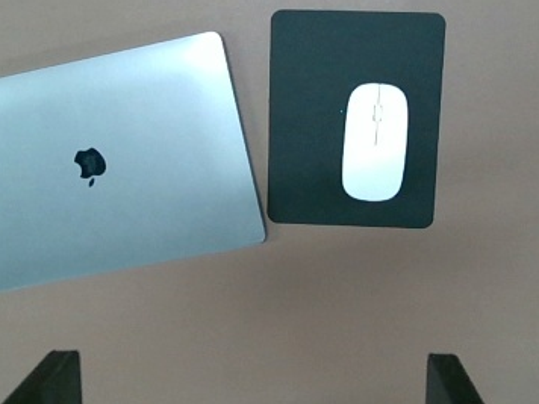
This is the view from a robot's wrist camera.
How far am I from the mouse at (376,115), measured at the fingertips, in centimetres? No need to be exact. 41 centimetres
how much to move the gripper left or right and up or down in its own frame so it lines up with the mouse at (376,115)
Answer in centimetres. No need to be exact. 9 centimetres right and 6 centimetres up
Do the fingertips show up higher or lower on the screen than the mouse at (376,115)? lower
